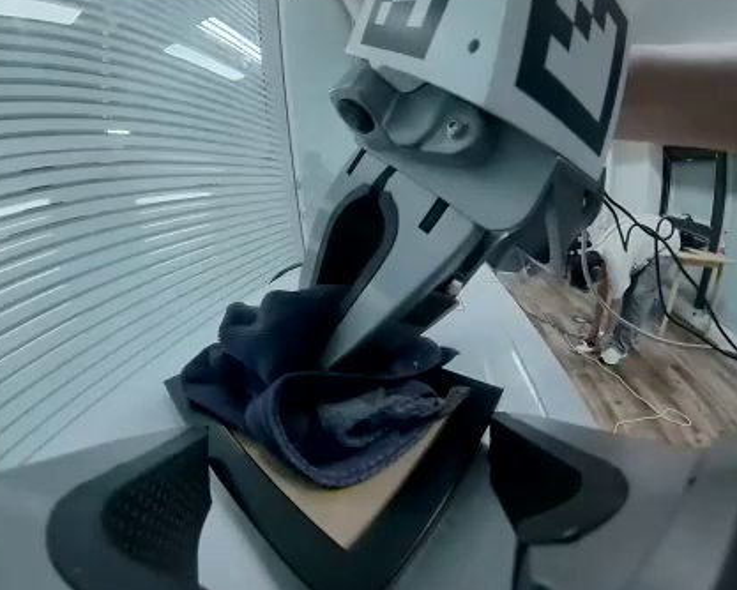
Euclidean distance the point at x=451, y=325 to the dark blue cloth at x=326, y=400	14 centimetres
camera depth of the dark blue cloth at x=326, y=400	11 centimetres
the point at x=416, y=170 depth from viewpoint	11 centimetres
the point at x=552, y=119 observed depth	6 centimetres
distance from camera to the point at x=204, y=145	40 centimetres
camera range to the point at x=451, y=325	22 centimetres
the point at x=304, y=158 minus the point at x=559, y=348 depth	-72 centimetres
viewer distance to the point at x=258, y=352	11 centimetres
